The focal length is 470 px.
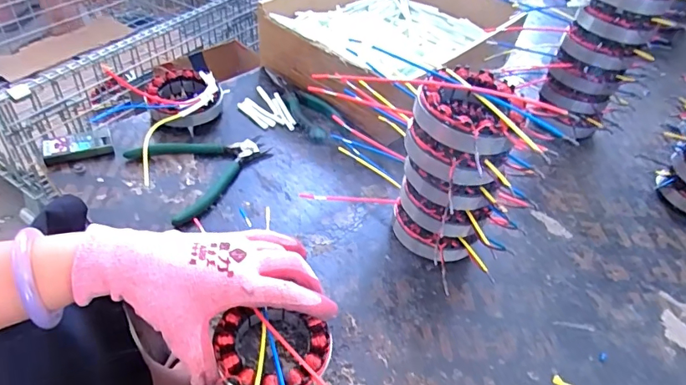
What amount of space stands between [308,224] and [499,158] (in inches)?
7.64

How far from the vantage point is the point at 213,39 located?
129.4cm

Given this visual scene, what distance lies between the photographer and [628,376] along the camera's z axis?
15.36 inches

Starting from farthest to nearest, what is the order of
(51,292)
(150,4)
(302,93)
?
(150,4) > (302,93) > (51,292)

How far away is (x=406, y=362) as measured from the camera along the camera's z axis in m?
0.374

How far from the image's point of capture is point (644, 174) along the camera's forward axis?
1.944 feet

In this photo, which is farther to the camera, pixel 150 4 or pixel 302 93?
pixel 150 4

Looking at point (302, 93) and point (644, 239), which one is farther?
point (302, 93)

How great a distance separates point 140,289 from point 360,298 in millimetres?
187

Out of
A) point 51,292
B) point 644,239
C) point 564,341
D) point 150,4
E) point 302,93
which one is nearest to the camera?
point 51,292

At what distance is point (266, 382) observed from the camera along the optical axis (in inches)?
12.63

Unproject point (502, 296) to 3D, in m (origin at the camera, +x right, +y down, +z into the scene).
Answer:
(0.146, 0.096, 0.428)

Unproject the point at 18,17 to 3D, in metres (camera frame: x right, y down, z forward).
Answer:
(-0.973, -0.523, 1.401)

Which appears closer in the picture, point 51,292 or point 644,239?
point 51,292

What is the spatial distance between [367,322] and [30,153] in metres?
0.884

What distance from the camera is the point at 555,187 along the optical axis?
1.820 ft

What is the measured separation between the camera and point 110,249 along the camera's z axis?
1.009 feet

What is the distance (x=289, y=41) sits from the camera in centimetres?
59.3

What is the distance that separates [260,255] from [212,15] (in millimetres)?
1067

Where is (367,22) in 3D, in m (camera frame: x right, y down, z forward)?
(0.038, -0.261, 0.726)

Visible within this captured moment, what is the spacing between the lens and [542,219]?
20.23 inches

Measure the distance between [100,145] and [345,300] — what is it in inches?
12.31

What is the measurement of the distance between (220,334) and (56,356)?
0.153 meters
